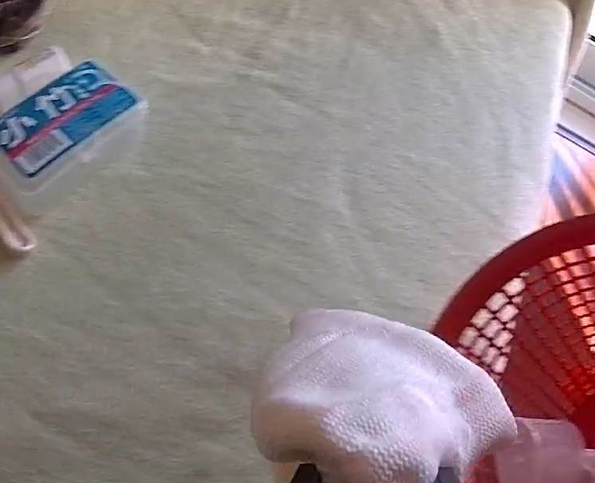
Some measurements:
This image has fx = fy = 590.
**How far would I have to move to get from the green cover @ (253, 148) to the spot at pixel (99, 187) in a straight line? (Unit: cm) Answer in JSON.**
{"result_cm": 8.7}

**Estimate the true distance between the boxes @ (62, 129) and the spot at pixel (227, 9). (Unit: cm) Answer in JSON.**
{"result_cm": 16.7}

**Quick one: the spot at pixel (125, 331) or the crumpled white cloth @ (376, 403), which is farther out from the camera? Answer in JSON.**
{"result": "spot at pixel (125, 331)"}

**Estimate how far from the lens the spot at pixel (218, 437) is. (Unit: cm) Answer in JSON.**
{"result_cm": 25.9}

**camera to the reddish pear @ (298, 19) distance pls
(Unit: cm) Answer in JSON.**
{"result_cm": null}

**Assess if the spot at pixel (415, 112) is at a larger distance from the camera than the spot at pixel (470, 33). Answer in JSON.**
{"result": false}

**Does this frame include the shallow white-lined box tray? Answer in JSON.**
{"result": false}

